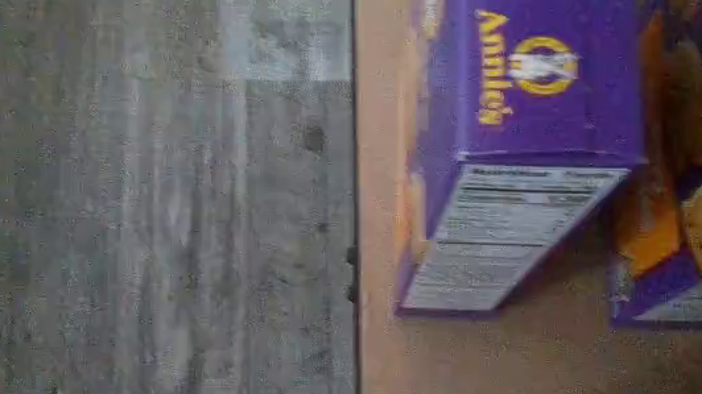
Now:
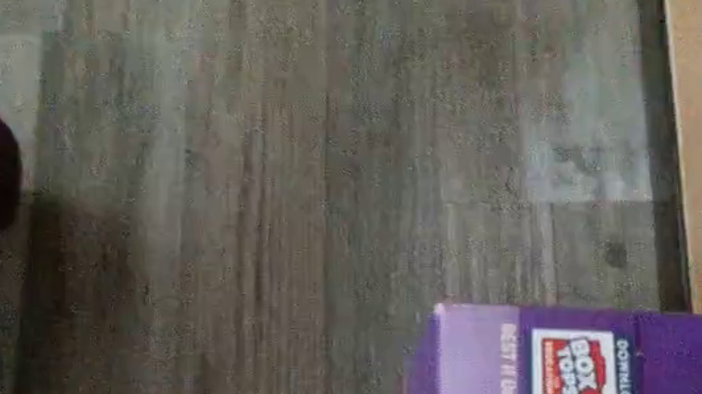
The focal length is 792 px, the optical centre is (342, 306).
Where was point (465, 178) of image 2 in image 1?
[153, 51]
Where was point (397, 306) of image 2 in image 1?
[67, 193]
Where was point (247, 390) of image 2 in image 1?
out of view
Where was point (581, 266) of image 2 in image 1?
[276, 151]
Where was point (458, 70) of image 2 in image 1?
out of view
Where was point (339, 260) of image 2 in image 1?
[1, 140]
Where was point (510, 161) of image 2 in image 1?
[204, 34]
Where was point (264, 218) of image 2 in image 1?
out of view
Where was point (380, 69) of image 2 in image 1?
out of view
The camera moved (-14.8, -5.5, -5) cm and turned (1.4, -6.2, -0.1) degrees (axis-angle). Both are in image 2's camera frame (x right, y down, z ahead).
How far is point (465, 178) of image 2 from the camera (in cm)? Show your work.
Same point in image 1: (153, 51)
Lens distortion: small
Corrected for the turn = (153, 51) rotated by (-1.4, 6.2, 0.1) degrees = (243, 77)
Parallax in x = 243 − 465 = -222 px
Pixels from centre = 243 − 342 = -99 px
Depth = (focal length × move right − pixels from centre × move ahead) ÷ parallax = (792 × (-14.8) − (-99) × (-5)) ÷ (-222) = (-11721.6 − 495) ÷ (-222) = -12216.6 ÷ (-222) = 55.0 cm
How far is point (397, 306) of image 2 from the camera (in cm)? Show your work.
Same point in image 1: (67, 193)
Lens distortion: small
Corrected for the turn = (67, 193) rotated by (-1.4, 6.2, 0.1) degrees = (161, 215)
Parallax in x = 161 − 397 = -236 px
Pixels from centre = 161 − 342 = -181 px
Depth = (focal length × move right − pixels from centre × move ahead) ÷ parallax = (792 × (-14.8) − (-181) × (-5)) ÷ (-236) = (-11721.6 − 905) ÷ (-236) = -12626.6 ÷ (-236) = 53.5 cm
